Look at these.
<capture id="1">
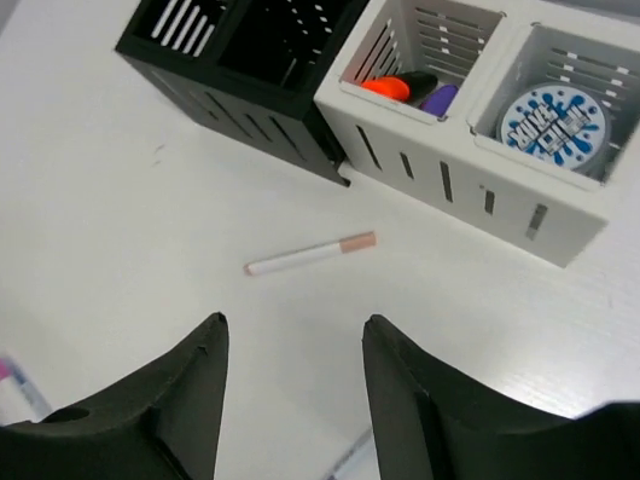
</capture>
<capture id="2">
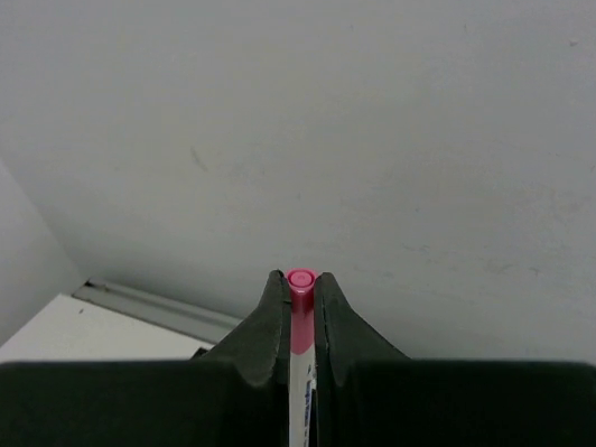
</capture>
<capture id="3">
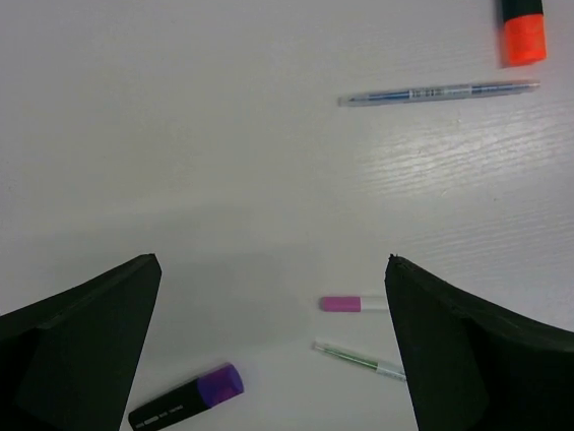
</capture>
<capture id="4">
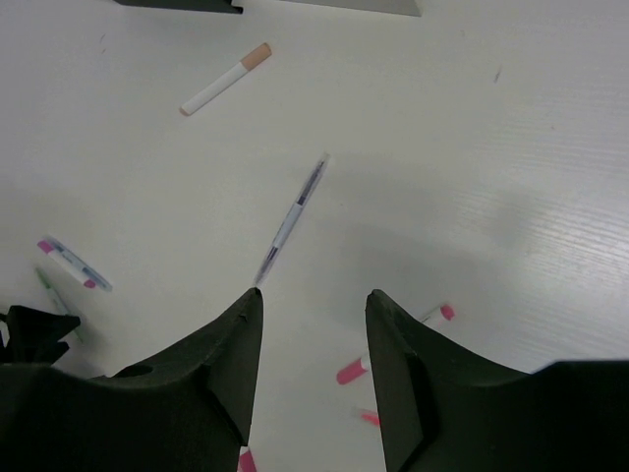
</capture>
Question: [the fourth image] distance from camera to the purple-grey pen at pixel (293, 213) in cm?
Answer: 37.1 cm

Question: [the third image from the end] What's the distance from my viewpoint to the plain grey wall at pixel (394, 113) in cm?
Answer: 31.6 cm

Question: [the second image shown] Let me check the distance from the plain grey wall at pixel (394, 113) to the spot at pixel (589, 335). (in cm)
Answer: 24.2 cm

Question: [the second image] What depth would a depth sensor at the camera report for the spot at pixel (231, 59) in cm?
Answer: 35.6 cm

